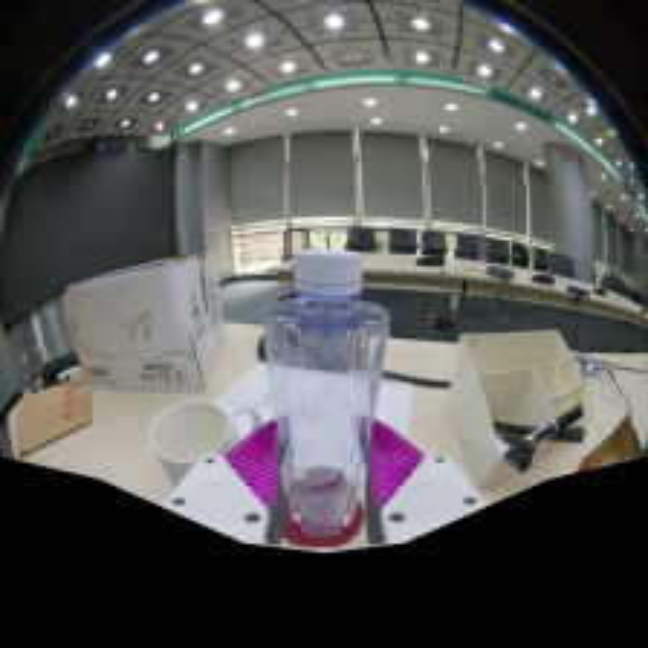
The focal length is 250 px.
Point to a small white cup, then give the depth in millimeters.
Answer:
(189,435), 214 millimeters

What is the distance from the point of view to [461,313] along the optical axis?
1.496 meters

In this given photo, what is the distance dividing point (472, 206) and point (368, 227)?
2.344m

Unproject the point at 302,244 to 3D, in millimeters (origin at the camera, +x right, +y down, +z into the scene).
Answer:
(-451, -1519, 4740)

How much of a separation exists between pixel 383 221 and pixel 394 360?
15.201 ft

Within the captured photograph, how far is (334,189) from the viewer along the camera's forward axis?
440.6 cm

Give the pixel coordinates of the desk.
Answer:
(117, 458)

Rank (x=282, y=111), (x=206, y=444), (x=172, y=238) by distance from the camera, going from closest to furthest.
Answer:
(x=206, y=444) < (x=282, y=111) < (x=172, y=238)

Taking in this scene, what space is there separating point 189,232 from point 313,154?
2.828 metres

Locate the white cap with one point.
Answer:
(331, 273)

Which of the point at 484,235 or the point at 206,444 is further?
the point at 484,235

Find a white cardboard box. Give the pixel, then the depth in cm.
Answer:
(146, 319), 32.4 cm

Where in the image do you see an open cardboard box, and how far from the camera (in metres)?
(530, 389), 0.240 metres

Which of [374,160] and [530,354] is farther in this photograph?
[374,160]

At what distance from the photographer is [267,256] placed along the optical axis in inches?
197.21

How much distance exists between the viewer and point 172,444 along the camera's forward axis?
0.640ft

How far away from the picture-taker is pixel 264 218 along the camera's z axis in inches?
186.27

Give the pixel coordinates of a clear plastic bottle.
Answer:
(325, 400)

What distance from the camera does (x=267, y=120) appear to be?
3204 mm

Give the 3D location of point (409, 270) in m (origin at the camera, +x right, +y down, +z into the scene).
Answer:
(0.523, -0.326, 1.498)

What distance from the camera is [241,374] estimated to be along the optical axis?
44.7 cm

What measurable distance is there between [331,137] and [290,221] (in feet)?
6.488

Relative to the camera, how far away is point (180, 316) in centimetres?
33.9
